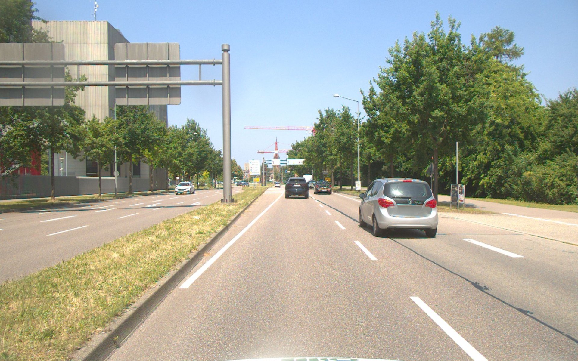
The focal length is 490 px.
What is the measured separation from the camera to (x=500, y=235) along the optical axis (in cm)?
1400

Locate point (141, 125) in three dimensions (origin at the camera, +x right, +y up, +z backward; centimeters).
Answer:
(-1757, 570, -5630)

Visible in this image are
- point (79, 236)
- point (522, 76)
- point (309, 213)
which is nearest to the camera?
point (79, 236)

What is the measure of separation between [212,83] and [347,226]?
11.9 metres

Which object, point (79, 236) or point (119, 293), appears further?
point (79, 236)

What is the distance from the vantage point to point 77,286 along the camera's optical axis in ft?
19.1

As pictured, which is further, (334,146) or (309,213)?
(334,146)

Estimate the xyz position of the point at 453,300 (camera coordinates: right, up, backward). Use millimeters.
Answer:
(2057, -1515, -6269)

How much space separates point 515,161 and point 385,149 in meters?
9.01

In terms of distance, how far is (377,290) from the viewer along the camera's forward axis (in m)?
6.84

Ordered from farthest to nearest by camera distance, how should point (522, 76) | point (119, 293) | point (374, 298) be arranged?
point (522, 76) → point (374, 298) → point (119, 293)

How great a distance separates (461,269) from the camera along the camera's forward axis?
27.9ft

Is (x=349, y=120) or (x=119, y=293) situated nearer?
(x=119, y=293)

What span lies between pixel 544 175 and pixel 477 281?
2526 cm

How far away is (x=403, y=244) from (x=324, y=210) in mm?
12521

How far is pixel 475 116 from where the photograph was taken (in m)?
24.9

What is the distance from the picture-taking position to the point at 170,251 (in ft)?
28.8

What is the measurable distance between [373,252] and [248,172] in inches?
2366

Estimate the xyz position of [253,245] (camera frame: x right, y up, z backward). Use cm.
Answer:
(-92, -151, -1130)

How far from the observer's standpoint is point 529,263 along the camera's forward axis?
9236mm

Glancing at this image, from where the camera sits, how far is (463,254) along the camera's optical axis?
403 inches

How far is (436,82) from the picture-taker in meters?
24.5

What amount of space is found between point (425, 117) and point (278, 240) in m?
17.3
